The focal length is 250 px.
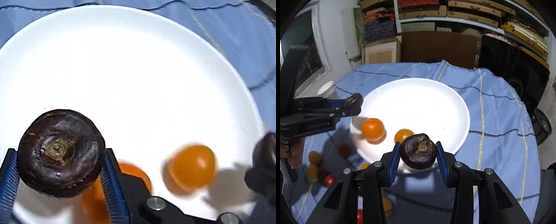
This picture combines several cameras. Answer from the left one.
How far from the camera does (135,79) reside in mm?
255

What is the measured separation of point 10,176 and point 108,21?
0.215 metres

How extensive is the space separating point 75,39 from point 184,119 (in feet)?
0.445

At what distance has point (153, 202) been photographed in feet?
0.274

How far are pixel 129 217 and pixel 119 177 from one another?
0.86 inches

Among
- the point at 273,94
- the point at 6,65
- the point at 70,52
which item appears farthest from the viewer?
the point at 273,94

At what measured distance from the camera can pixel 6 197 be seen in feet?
0.271

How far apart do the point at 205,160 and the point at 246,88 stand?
0.376 feet

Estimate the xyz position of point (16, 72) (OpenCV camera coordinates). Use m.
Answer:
(-0.102, -0.034, 0.195)

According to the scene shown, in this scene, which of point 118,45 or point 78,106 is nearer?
point 78,106

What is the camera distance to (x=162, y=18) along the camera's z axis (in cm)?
28.0

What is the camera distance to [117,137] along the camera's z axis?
0.699 ft

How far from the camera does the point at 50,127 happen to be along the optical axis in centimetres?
11.0

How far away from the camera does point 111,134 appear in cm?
21.3

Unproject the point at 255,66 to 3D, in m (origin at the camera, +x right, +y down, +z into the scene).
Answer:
(0.180, -0.061, 0.344)

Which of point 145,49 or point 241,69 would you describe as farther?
point 241,69

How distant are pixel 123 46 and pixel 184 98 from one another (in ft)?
0.281

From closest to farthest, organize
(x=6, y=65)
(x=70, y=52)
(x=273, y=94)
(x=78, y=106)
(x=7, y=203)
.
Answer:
(x=7, y=203)
(x=6, y=65)
(x=78, y=106)
(x=70, y=52)
(x=273, y=94)

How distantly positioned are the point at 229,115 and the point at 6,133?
0.700 feet

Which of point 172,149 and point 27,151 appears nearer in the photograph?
point 27,151

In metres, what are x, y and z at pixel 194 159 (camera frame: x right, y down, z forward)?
(0.043, 0.034, 0.181)

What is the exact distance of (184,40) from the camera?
0.283 meters

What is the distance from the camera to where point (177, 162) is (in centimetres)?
18.2
